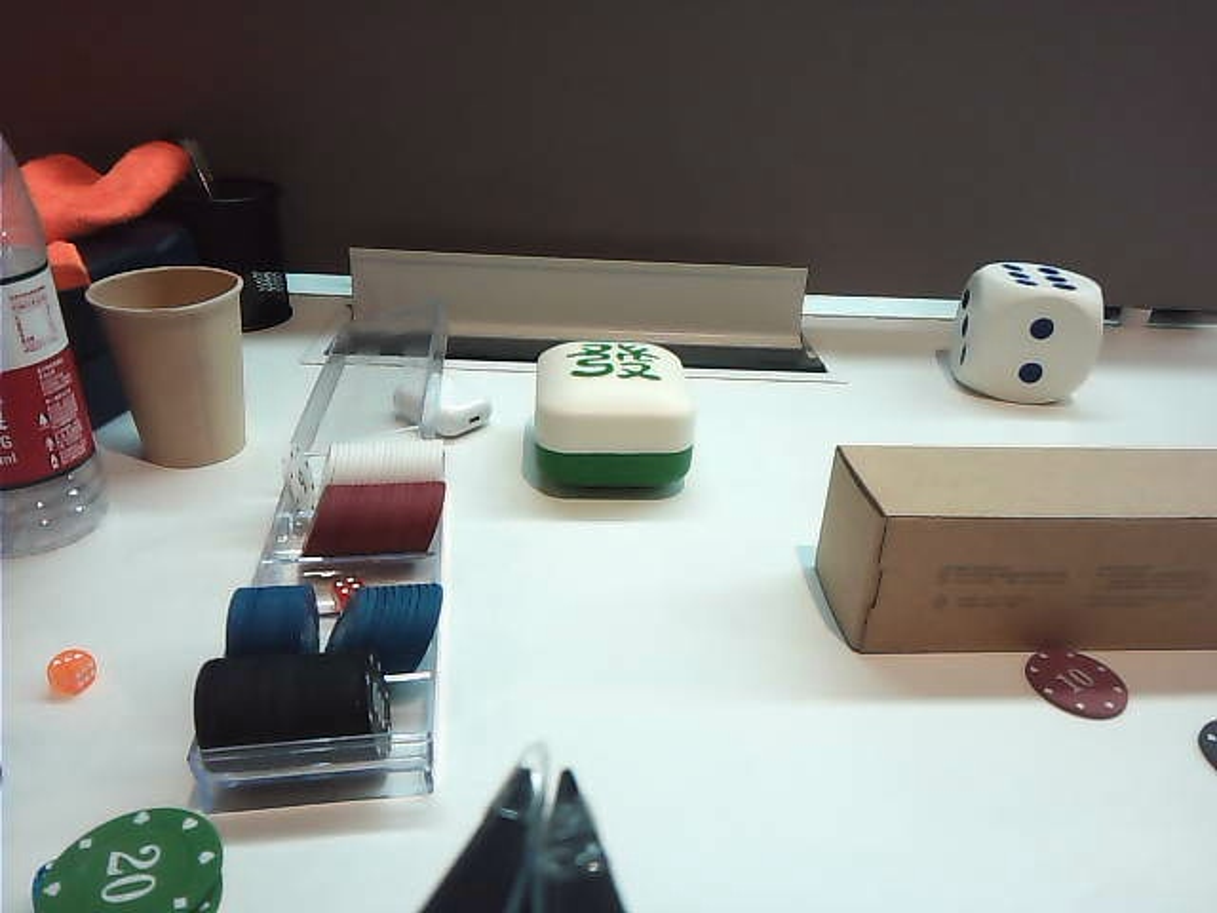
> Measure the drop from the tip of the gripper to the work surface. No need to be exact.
The drop is 0.16 meters.
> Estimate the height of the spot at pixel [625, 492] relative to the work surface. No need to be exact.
It's 0.00 meters up.
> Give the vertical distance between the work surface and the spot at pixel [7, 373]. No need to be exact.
Its height is 0.09 meters.
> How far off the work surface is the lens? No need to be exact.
The camera is at 0.24 meters.
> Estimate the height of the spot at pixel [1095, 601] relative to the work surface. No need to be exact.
It's 0.03 meters up.
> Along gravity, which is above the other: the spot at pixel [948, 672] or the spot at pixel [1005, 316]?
It's the spot at pixel [1005, 316].
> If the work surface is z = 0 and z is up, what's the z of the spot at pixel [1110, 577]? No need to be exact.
Its height is 0.04 meters.
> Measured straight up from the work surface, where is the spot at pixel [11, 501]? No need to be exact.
It's 0.03 meters up.
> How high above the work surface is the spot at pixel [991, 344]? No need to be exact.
It's 0.04 meters up.
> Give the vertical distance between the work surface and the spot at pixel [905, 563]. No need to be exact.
Its height is 0.05 meters.
